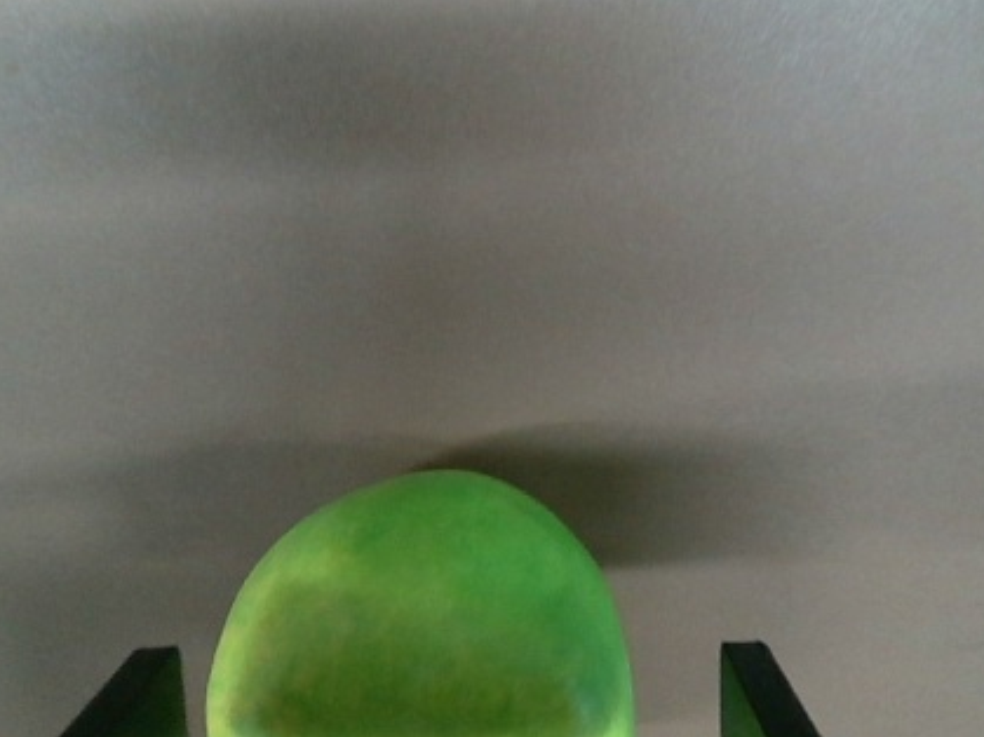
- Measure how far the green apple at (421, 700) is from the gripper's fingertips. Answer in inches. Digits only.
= 0.6
